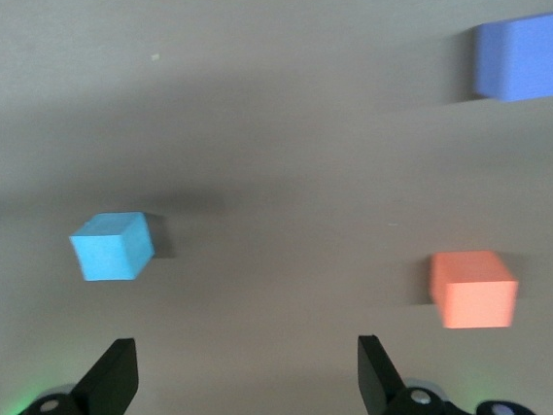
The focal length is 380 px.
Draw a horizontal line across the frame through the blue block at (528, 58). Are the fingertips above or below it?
Below.
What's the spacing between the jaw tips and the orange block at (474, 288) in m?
0.312 m.
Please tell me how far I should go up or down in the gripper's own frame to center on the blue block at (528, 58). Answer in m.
0.159 m up.
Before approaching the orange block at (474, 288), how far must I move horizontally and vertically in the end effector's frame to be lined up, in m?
0.221 m right; 0.050 m down.
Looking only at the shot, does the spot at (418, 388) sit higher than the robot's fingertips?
No.
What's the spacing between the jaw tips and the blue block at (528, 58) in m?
0.300 m.
